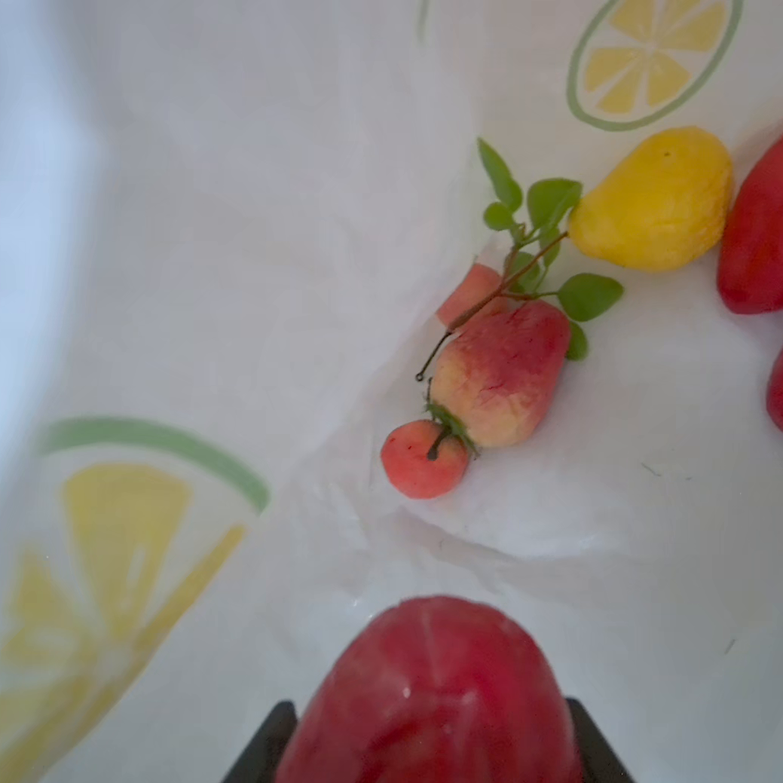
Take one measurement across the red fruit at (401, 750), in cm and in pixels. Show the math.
Actual span ~ 4.0 cm
Edge pixels: (285, 750), (576, 750)
Span in the image = 576 - 285 = 291 px
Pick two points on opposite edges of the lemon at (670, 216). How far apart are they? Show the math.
Actual span ~ 5.2 cm
Edge pixels: (619, 164), (704, 252)
Span in the image = sqrt((704 - 619)**2 + (252 - 164)**2) = 122 px
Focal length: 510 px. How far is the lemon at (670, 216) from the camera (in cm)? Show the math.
Depth = focal length * actual span / span in the image = 510 * 5.2 / 122 = 21.7 cm
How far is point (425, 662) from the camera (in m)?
0.068
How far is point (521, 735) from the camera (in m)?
0.064
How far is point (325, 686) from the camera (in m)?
0.074
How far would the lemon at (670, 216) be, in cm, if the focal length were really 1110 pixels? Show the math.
Depth = focal length * actual span / span in the image = 1110 * 5.2 / 122 = 47.3 cm
